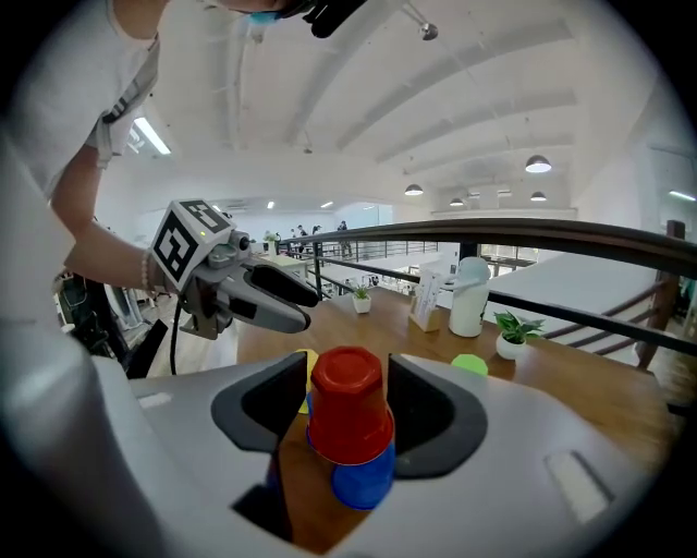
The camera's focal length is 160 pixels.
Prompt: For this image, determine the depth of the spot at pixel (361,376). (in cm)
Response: 10.1

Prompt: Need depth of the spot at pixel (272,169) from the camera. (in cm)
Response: 347.7

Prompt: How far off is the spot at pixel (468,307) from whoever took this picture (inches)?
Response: 12.5

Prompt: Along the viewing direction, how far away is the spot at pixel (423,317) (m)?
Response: 0.403

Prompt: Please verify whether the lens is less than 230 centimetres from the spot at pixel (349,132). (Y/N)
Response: N

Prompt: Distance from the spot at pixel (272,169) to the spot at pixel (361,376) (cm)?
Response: 468.1

